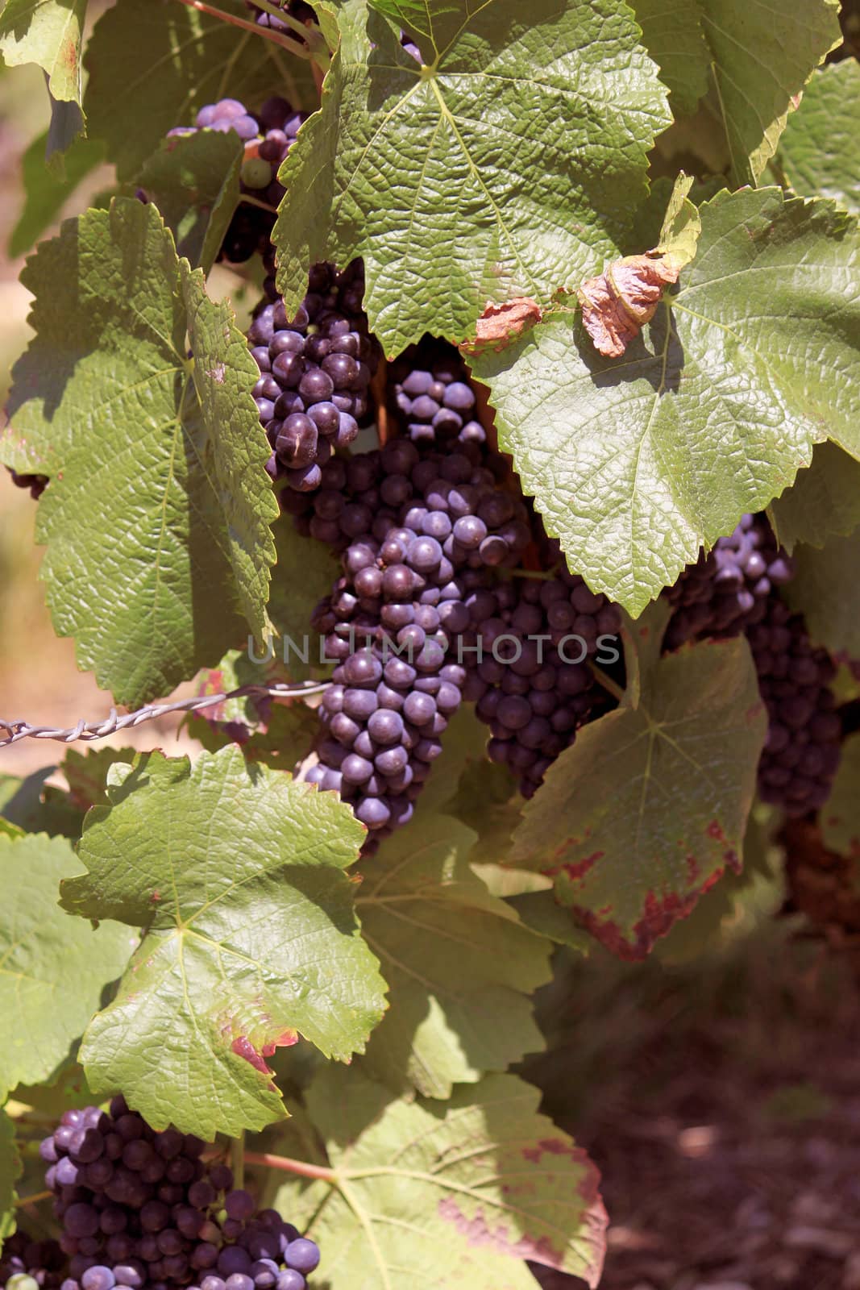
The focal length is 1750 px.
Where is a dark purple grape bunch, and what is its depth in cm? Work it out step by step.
Pixel: (404, 617)
Edge pixels: (365, 822), (438, 455)
Apparent span = √((438 − 365)² + (822 − 455)²) = 374 px
Real span ≈ 12.6 cm
Distance = focal length × real span ÷ apparent span = 1750 × 12.6 ÷ 374 = 59.0 cm
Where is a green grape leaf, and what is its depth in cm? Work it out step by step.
Pixel: (222, 937)
Edge pixels: (222, 751), (222, 1130)
Apparent span = 1130 − 751 = 379 px
Real span ≈ 12.1 cm
Distance = focal length × real span ÷ apparent span = 1750 × 12.1 ÷ 379 = 55.9 cm
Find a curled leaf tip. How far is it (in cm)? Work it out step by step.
Pixel: (625, 300)
Edge pixels: (592, 339), (662, 251)
Apparent span = √((662 − 592)² + (339 − 251)²) = 112 px
Real span ≈ 3.5 cm
Distance = focal length × real span ÷ apparent span = 1750 × 3.5 ÷ 112 = 54.7 cm
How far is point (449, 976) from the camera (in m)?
0.669
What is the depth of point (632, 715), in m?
0.623
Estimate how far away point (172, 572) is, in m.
0.588
